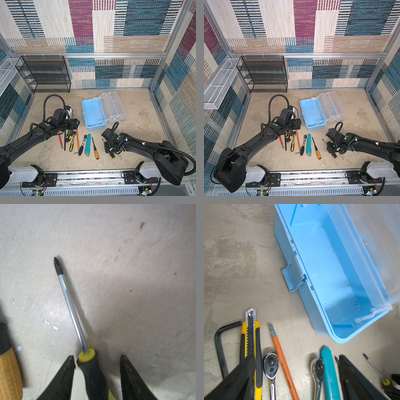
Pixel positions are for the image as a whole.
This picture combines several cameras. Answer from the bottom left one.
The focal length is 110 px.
Before approaching the black-and-yellow screwdriver seen at (91, 373), the arm must first move 0.4 cm to the left and 0.0 cm down.
The black-and-yellow screwdriver seen at (91, 373) appears at a camera distance of 8.8 cm.
